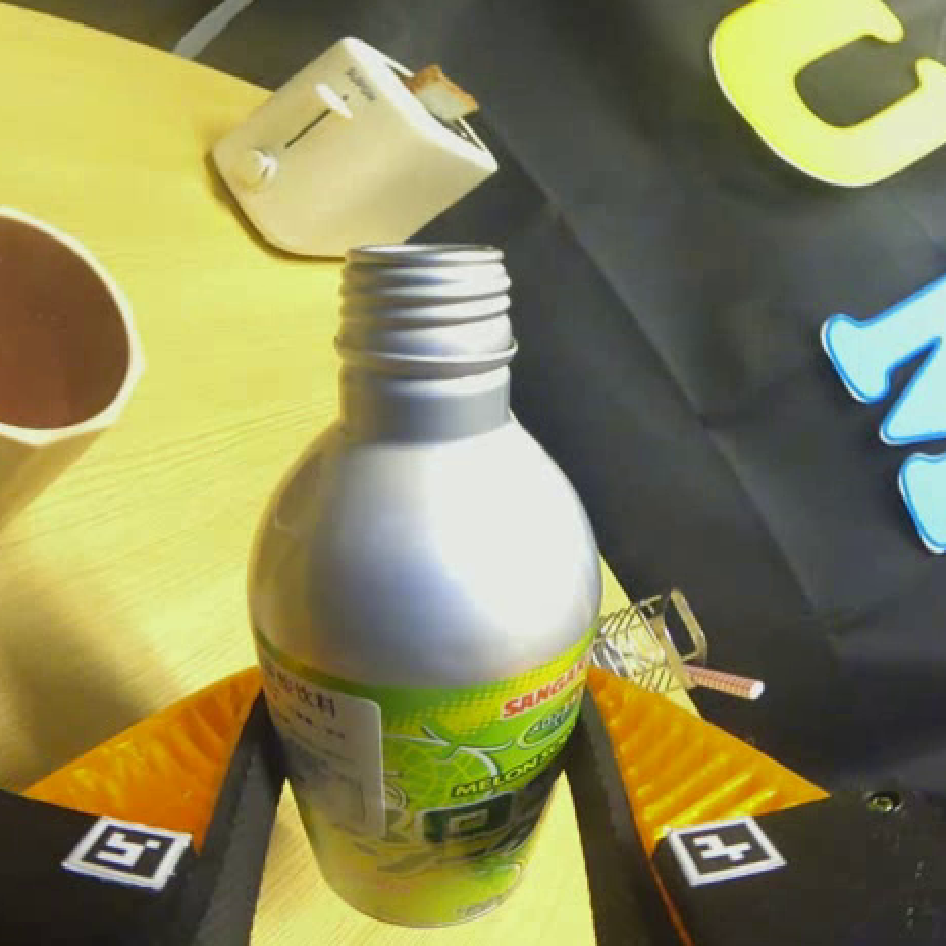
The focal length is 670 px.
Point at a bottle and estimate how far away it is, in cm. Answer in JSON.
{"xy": [423, 573], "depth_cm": 9.1}
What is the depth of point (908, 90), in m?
0.546
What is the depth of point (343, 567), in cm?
9.3
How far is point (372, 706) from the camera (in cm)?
9.4
